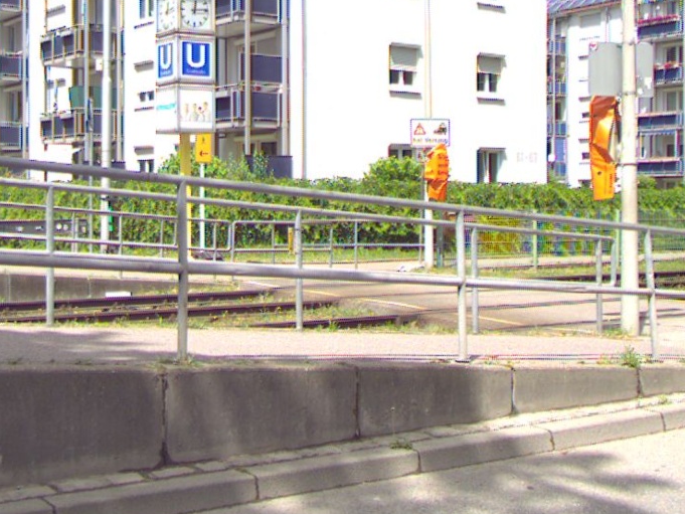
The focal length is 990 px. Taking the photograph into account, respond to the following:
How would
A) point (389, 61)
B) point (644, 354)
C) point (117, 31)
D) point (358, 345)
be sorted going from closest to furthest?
point (358, 345) < point (644, 354) < point (389, 61) < point (117, 31)

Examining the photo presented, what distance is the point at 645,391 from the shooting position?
22.5 feet

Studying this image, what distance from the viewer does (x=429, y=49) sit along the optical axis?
1162 inches

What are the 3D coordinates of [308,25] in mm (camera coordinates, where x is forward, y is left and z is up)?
(26426, 955, 5965)

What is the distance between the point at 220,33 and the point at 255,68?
130 inches

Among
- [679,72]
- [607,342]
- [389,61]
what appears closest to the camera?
[607,342]

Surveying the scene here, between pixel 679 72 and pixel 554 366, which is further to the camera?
pixel 679 72

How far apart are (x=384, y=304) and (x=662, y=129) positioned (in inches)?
2321

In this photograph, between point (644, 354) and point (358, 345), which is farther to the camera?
point (644, 354)

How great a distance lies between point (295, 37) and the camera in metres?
26.8

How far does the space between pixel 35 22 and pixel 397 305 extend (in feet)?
102

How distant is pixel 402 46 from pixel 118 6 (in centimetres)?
1088

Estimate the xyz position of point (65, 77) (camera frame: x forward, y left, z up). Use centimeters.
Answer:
(3658, 1060, 659)

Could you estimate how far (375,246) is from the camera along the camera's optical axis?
2135 cm

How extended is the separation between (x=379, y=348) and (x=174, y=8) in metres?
11.3

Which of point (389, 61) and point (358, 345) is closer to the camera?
point (358, 345)

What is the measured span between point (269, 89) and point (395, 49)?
4.13 meters

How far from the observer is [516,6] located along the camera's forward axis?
32.2m

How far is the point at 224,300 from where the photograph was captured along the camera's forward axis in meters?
12.2

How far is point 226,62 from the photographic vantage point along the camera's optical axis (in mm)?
29122

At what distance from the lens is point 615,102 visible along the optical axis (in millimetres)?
9819

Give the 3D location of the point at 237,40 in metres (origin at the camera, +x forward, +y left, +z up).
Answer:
(29.15, 3.13, 6.20)

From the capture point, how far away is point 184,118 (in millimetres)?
16338
